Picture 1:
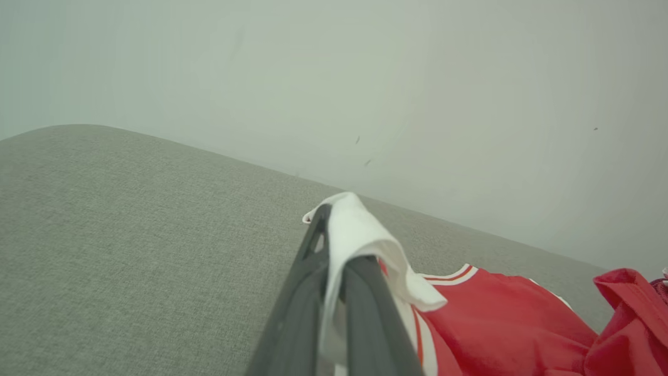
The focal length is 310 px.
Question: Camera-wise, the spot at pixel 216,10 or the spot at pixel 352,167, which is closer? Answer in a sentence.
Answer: From the camera's viewpoint, the closer of the spot at pixel 216,10 and the spot at pixel 352,167 is the spot at pixel 216,10.

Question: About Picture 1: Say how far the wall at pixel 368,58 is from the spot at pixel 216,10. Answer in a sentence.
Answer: A straight line from the wall at pixel 368,58 to the spot at pixel 216,10 would be 242 mm long.

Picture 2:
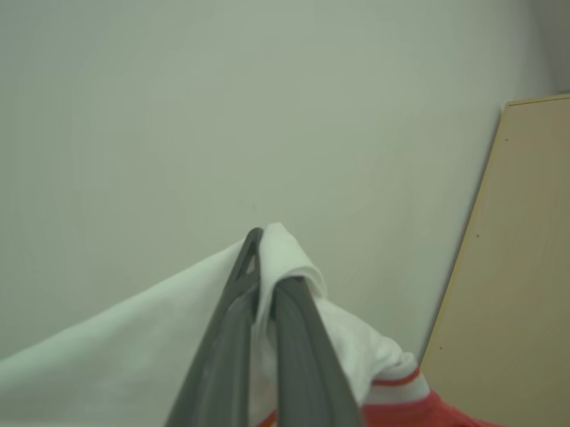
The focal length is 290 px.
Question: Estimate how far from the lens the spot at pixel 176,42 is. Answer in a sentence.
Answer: The estimated depth of the spot at pixel 176,42 from the camera is 585 mm.

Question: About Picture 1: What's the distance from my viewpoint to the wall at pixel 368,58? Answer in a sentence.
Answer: The camera sees the wall at pixel 368,58 at a depth of 490 mm.

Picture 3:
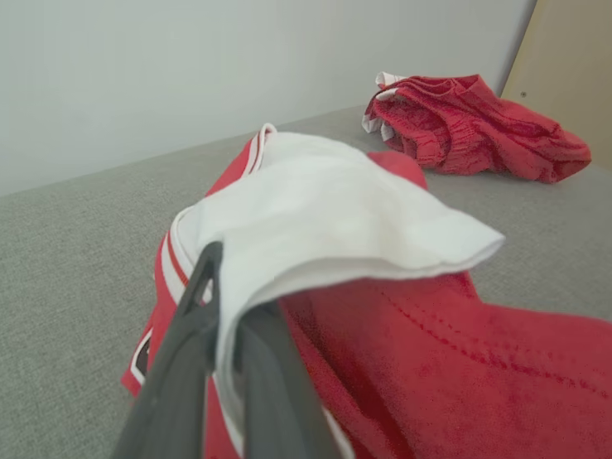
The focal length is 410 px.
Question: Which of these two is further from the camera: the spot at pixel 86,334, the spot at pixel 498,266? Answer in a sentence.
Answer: Depth comparison of the spot at pixel 86,334 and the spot at pixel 498,266: the farther is the spot at pixel 498,266.

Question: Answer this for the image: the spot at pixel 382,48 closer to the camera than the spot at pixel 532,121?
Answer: Nope

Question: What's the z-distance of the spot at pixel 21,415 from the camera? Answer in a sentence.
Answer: Relative to the camera, the spot at pixel 21,415 sits at a depth of 141 mm.

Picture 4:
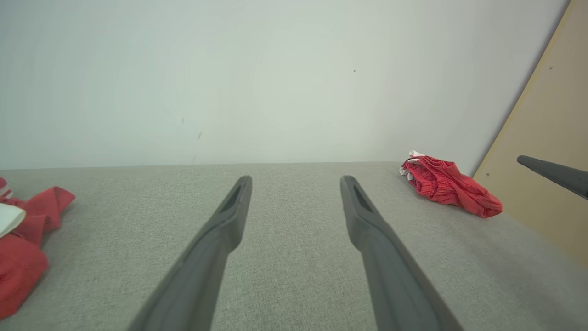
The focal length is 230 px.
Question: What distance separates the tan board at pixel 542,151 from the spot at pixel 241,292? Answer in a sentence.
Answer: The Euclidean distance from the tan board at pixel 542,151 to the spot at pixel 241,292 measures 1262 mm.

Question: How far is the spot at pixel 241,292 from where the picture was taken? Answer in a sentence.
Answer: From the lens, the spot at pixel 241,292 is about 204 mm away.

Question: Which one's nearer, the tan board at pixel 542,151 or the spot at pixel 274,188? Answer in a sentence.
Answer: Depth-wise, of the tan board at pixel 542,151 and the spot at pixel 274,188, the nearer is the spot at pixel 274,188.

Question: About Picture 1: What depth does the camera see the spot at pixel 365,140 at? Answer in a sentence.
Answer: Looking through the camera, the spot at pixel 365,140 is about 546 mm away.

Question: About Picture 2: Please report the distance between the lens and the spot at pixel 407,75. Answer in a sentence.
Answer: The distance from the camera to the spot at pixel 407,75 is 880 mm.

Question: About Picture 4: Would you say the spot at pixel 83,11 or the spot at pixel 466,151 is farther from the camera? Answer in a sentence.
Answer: Of the two, the spot at pixel 83,11 and the spot at pixel 466,151, the farther is the spot at pixel 466,151.

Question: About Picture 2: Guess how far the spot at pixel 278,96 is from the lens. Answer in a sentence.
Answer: The spot at pixel 278,96 lies at roughly 738 mm from the camera.

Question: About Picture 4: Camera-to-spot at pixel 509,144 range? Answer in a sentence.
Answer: The photo places the spot at pixel 509,144 at a depth of 977 mm.

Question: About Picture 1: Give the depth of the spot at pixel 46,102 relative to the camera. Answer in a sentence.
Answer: The estimated depth of the spot at pixel 46,102 from the camera is 513 mm.

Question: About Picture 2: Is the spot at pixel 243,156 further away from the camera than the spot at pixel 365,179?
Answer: Nope

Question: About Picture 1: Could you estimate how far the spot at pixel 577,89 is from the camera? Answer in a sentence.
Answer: Seen from the camera, the spot at pixel 577,89 lies at a depth of 511 mm.

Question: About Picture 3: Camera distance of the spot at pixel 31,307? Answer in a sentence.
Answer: The z-distance from the camera to the spot at pixel 31,307 is 183 mm.

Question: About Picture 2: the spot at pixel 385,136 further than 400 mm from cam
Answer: Yep

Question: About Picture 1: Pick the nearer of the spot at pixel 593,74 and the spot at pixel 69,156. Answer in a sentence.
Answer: Measured from the camera, the closer of the spot at pixel 593,74 and the spot at pixel 69,156 is the spot at pixel 69,156.

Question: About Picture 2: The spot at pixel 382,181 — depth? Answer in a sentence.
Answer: Measured from the camera, the spot at pixel 382,181 is 946 mm away.

